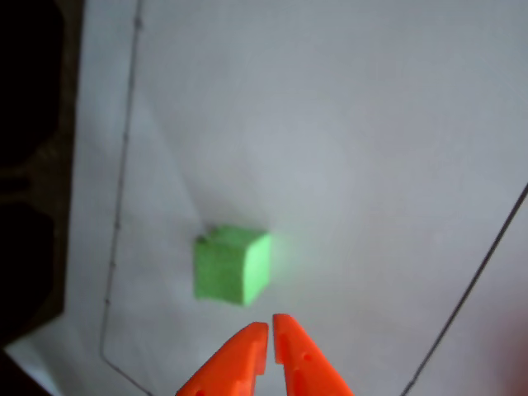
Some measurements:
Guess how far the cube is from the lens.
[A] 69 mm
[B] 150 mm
[B] 150 mm
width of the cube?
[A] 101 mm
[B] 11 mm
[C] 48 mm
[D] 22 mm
[C] 48 mm
